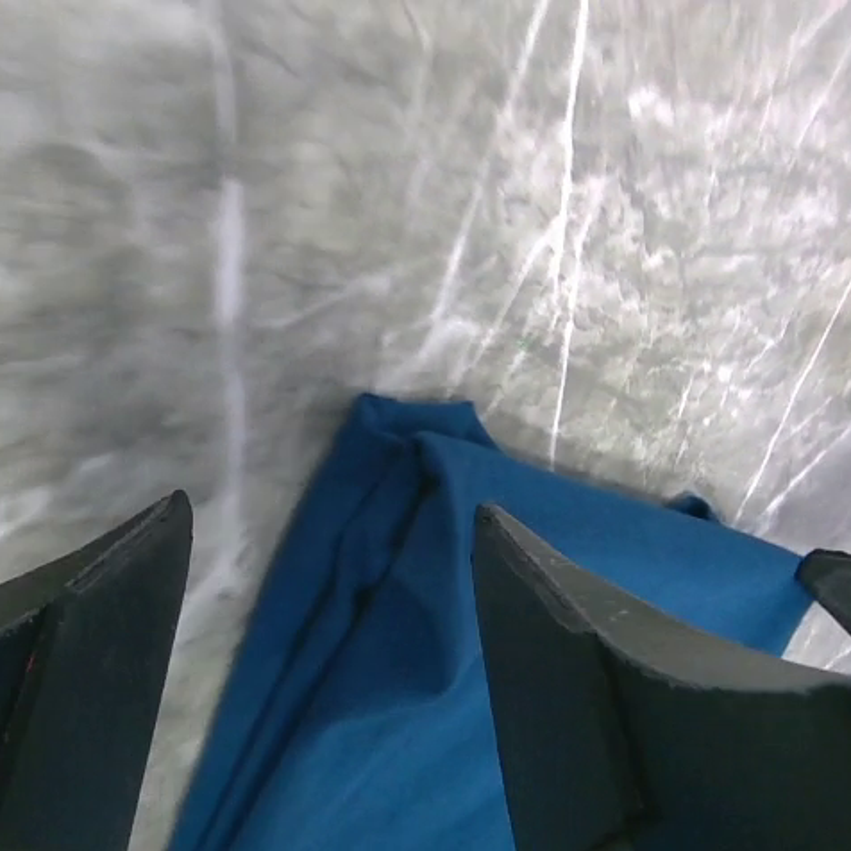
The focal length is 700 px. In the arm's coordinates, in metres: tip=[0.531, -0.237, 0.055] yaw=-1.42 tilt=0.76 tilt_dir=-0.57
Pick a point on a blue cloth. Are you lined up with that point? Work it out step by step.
Blue cloth: at (351, 746)
Where the gripper would land if lowered vertically: (264, 464)
Gap right in the image ≈ 0.023 m
Gap up in the image ≈ -0.097 m
Image right, in the arm's axes = (cos(yaw), sin(yaw)) = (cos(-1.42), sin(-1.42)) = (0.150, -0.989)
Image up, in the arm's axes = (-sin(yaw), cos(yaw)) = (0.989, 0.150)
Move = gap right × image right + gap up × image up = 0.023 × (0.150, -0.989) + (-0.097) × (0.989, 0.150) = (-0.092, -0.037) m
New position = tip + move = (0.531, -0.237) + (-0.092, -0.037) = (0.439, -0.274) m
Distance to move = √((-0.092)² + (-0.037)²) = 0.099 m
Lined up (within 0.02 m)? 0.099 ≥ 0.02, so no
